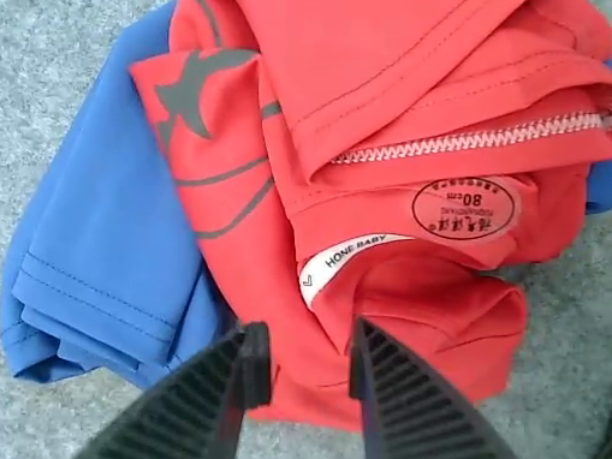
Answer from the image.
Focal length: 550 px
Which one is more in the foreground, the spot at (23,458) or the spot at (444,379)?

The spot at (444,379) is in front.

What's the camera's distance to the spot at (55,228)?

Its depth is about 18.1cm.

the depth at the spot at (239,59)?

The depth is 16.7cm.

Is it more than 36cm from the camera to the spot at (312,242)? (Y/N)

N

